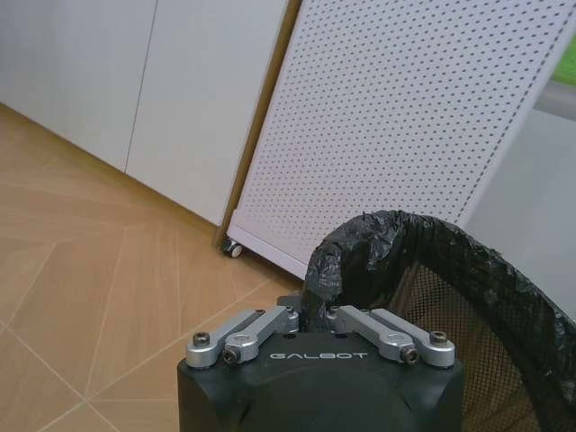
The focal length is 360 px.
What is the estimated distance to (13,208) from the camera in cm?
89.7

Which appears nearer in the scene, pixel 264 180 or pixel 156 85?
pixel 264 180

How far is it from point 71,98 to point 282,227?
0.884 m

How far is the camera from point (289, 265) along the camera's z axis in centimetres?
96.7

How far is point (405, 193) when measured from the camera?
2.621 feet

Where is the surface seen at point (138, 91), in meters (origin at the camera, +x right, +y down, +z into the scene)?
(-0.460, -0.396, 1.072)

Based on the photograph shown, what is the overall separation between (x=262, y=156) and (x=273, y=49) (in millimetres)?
264

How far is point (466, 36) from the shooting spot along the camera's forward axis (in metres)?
0.695

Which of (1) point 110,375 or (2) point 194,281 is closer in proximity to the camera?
(1) point 110,375

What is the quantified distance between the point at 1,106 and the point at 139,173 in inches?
31.80

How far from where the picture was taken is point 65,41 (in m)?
1.168

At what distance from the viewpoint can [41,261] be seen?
756mm

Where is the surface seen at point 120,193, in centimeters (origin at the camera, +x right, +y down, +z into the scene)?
(-56.5, -9.4, 117.9)

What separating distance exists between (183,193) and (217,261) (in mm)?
237

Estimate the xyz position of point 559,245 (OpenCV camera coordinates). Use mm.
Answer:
(836, 74, 1090)

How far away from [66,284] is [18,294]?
8.2 centimetres

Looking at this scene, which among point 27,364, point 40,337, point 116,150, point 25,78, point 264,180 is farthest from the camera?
point 25,78

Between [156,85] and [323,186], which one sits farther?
[156,85]

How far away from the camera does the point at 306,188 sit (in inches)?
35.62

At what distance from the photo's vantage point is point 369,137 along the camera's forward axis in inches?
32.02

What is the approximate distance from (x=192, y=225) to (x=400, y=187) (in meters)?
0.638

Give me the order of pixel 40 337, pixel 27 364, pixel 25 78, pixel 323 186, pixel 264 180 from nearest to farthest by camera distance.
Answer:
pixel 27 364
pixel 40 337
pixel 323 186
pixel 264 180
pixel 25 78

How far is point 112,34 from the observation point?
3.524 ft
